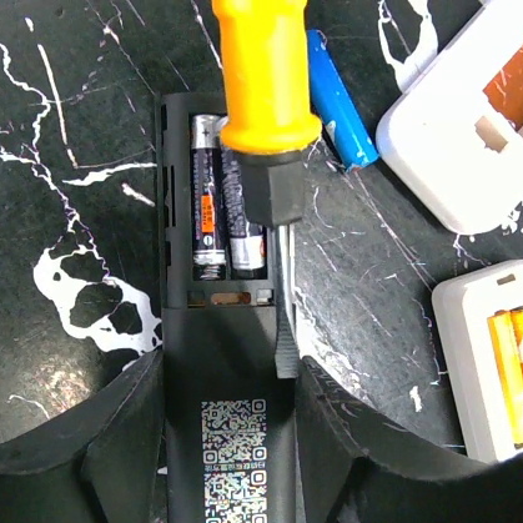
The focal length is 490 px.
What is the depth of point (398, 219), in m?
0.160
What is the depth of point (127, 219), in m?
0.147
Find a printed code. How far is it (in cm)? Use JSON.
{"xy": [234, 425], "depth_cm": 13.6}
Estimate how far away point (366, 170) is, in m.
0.157
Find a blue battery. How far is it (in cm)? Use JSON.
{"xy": [333, 102], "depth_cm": 14.5}
